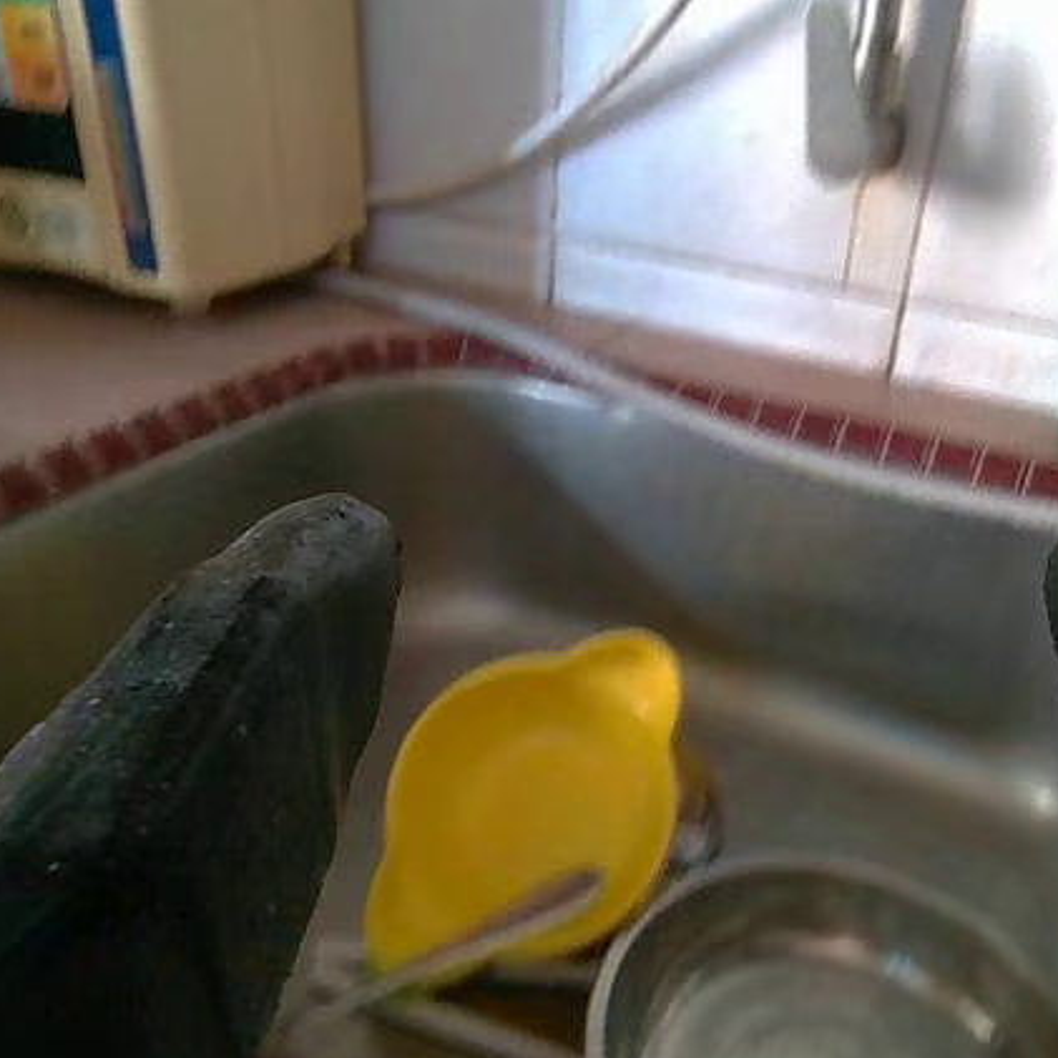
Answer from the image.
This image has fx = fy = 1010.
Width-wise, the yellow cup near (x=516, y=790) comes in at 10.7 cm.
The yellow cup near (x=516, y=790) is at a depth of 38.0 cm.
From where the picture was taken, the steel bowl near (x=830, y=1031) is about 33.8 cm away.
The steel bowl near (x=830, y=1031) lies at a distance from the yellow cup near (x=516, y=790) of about 13.7 cm.
